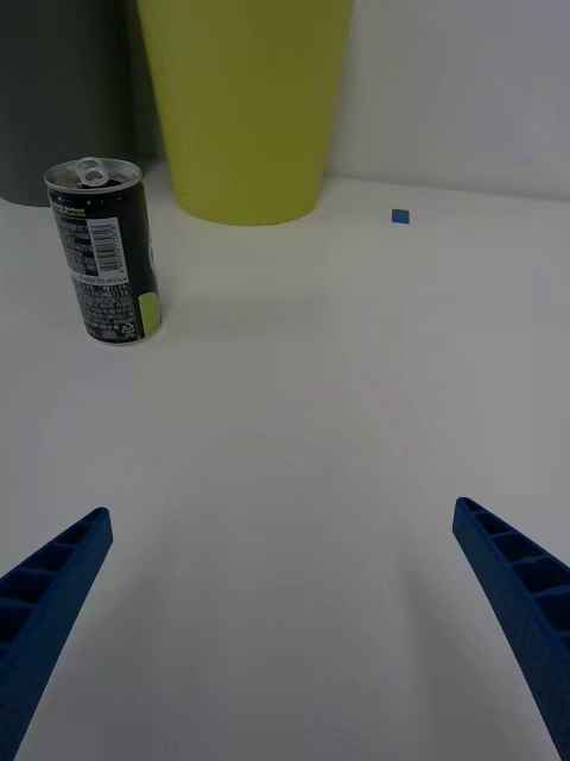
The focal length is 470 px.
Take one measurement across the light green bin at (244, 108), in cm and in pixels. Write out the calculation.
Actual span ≈ 16.5 cm
Edges: (158, 113), (335, 113)
Span in pixels = 335 - 158 = 177 px
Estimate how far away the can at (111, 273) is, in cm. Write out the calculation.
Actual span ≈ 11.2 cm
Edges: (88, 157), (126, 343)
Span in pixels = √((126 - 88)² + (343 - 157)²) = 190 px
Depth = focal length · actual span / span in pixels = 470 · 11.2 / 190 = 27.7 cm
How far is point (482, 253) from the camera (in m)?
0.447
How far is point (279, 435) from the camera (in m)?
0.257
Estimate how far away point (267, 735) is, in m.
0.155
